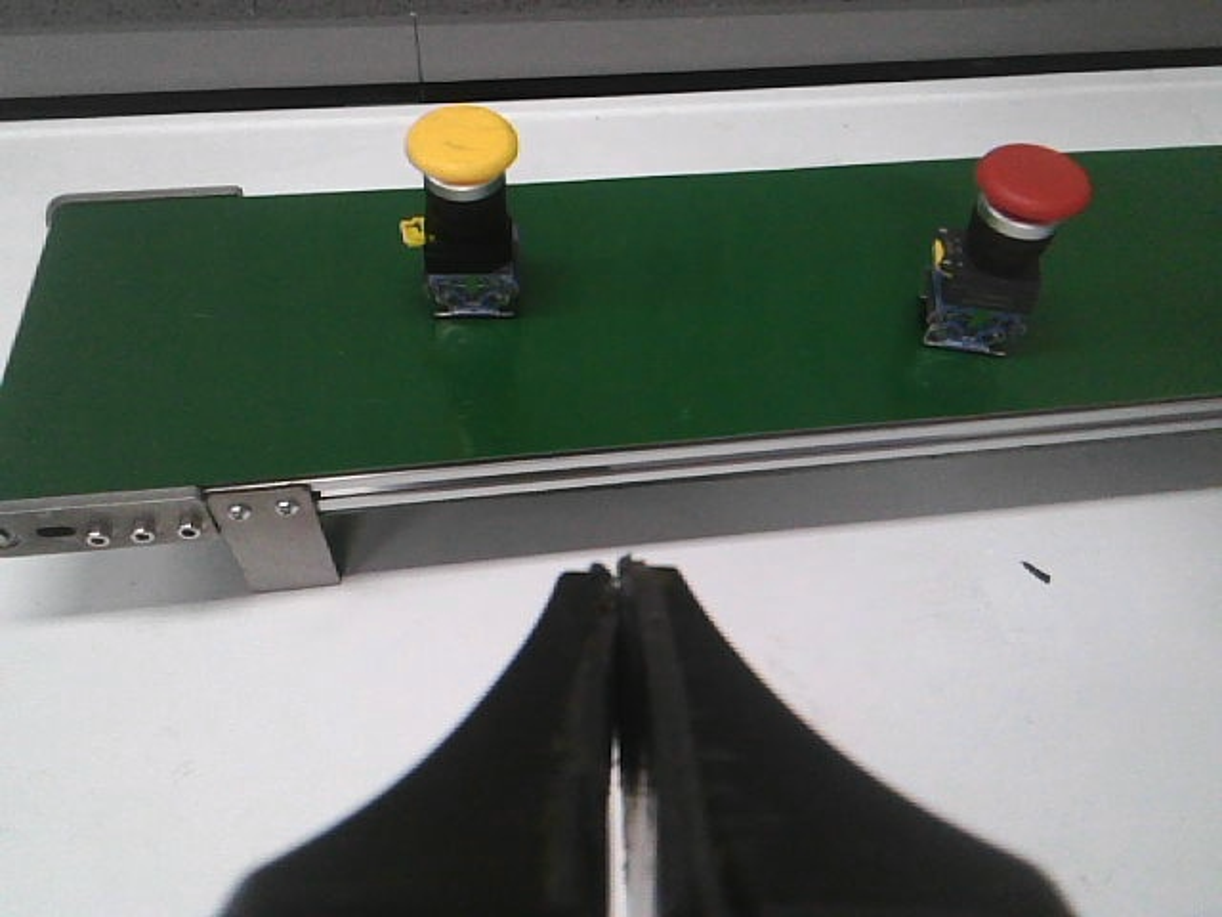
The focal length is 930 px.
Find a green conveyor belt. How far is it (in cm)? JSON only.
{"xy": [210, 342], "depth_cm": 35.5}
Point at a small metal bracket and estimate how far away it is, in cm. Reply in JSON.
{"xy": [270, 526], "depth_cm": 33.2}
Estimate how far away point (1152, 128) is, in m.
0.60
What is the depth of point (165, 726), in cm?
33.5
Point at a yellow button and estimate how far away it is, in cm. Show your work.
Position in the image: (461, 144)
Edges: (405, 145), (516, 145)
Apparent size = 516 − 405 = 111 px
Physical size ≈ 3.7 cm
Distance from the camera = focal length × physical size / apparent size = 930 × 3.7 / 111 = 31.0 cm
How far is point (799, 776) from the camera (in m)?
0.07
